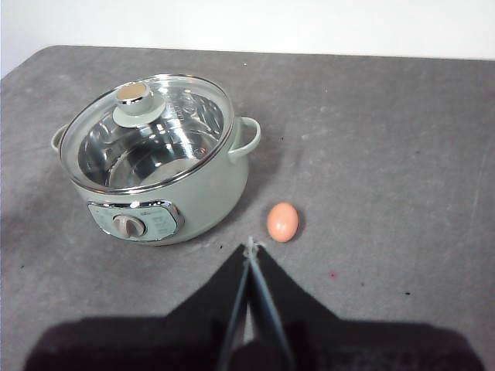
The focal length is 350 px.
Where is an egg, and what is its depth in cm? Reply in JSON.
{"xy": [282, 222], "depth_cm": 46.7}
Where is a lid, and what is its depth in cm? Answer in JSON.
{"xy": [151, 131], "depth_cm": 54.9}
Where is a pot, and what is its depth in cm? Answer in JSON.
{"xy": [153, 154], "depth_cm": 56.7}
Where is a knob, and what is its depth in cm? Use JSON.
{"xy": [129, 226], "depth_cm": 42.7}
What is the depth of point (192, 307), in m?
0.083
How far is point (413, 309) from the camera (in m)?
0.406
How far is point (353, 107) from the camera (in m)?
0.646
